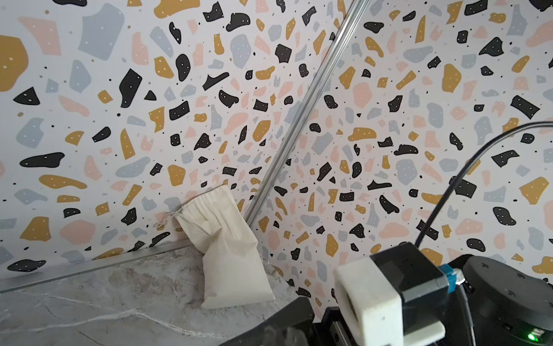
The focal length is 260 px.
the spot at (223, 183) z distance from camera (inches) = 29
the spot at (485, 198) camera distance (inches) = 23
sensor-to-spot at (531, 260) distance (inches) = 21
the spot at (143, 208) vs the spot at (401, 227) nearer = spot at (143, 208)
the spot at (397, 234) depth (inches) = 27
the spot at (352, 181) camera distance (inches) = 29
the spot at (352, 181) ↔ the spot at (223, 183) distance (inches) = 14
